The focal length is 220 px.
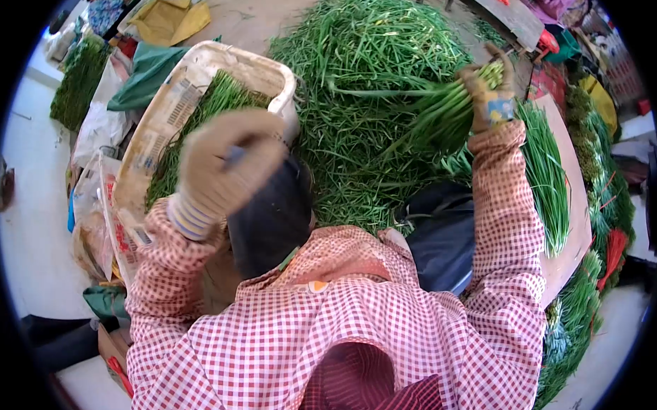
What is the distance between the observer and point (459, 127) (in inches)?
11.22

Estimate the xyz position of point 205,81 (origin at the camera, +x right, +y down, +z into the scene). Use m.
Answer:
(-0.474, -0.469, 0.637)

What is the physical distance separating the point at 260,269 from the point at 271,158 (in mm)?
257

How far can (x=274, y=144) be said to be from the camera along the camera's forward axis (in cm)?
17.9

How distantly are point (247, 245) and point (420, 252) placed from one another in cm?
32.5

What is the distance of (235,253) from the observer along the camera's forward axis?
0.391 m

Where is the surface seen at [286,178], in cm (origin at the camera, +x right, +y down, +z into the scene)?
(-8.0, -5.1, 41.0)

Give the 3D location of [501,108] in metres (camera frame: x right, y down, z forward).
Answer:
(0.224, -0.124, 0.194)

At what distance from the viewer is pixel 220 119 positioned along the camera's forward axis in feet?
0.496

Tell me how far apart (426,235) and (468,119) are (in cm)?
25.5

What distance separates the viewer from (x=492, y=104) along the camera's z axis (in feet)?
0.645

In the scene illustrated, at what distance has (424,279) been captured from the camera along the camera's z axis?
1.211 feet

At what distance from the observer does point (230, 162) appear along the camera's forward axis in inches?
6.46

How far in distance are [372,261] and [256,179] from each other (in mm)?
231

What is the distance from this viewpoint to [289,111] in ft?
1.901

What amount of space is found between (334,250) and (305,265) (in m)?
0.055

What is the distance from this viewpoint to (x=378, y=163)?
2.390ft

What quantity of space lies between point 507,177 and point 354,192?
1.853 ft
